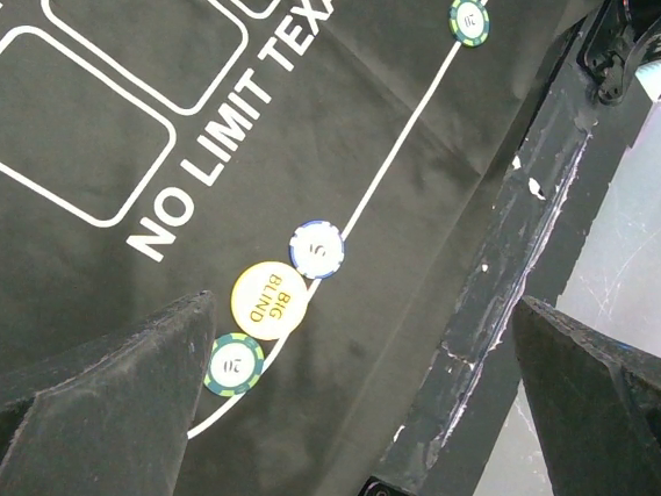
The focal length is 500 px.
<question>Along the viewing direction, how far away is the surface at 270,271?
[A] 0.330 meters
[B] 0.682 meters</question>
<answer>A</answer>
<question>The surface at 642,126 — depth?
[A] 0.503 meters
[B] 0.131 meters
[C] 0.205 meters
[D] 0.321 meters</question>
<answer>A</answer>
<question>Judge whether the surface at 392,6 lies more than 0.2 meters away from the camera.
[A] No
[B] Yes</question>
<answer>B</answer>
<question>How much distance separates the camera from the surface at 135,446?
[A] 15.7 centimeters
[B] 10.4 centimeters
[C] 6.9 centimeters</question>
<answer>B</answer>
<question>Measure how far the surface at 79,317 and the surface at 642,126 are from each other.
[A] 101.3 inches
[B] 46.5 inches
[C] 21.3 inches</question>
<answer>C</answer>
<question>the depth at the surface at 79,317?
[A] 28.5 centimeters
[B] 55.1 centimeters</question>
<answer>A</answer>
